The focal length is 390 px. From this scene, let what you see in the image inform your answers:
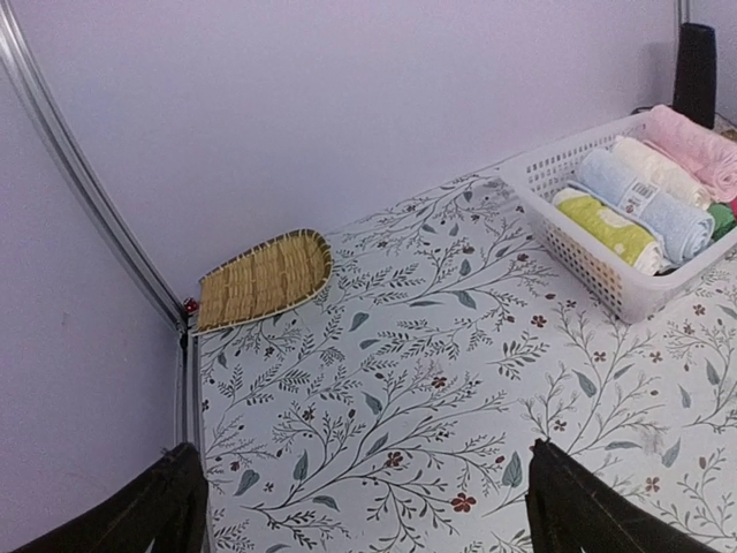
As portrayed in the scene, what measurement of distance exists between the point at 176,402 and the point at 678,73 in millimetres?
1016

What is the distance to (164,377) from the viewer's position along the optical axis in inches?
19.45

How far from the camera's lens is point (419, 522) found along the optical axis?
10.91 inches

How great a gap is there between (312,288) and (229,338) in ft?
0.440

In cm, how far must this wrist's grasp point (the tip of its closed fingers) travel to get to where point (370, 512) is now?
25.5

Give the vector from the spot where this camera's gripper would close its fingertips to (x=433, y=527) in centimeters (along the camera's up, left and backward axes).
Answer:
(-15.8, -5.6, -17.7)

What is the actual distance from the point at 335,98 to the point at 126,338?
0.434 metres

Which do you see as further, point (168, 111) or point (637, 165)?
point (168, 111)

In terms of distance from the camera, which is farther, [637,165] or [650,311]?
[637,165]

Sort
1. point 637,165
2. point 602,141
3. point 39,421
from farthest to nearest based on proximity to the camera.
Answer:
point 602,141 > point 637,165 > point 39,421

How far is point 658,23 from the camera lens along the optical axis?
57.2 cm

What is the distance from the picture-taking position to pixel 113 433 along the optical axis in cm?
33.2

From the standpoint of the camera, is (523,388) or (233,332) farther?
(233,332)

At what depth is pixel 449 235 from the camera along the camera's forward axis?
0.545 metres

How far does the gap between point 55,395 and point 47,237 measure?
0.186 metres

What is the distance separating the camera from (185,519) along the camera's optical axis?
7.9 cm

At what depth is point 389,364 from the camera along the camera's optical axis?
0.410 meters

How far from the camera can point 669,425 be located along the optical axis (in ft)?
0.854

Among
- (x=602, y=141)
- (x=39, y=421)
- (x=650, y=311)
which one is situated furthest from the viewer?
(x=602, y=141)

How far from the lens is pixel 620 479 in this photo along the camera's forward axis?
9.70 inches

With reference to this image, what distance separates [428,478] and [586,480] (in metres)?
0.273

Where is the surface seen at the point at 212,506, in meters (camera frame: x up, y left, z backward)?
(-0.238, 0.154, -0.327)

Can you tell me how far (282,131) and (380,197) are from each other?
0.632ft

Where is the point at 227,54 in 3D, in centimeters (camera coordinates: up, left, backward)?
(28.1, 17.9, -43.8)

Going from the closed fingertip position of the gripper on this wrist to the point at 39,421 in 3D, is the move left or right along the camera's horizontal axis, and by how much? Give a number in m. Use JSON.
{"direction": "left", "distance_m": 0.279}

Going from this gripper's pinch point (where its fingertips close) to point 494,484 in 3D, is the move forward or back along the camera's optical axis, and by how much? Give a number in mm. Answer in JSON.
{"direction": "forward", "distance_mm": 190}

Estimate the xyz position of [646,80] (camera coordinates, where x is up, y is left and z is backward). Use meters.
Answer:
(0.423, -0.625, -0.646)
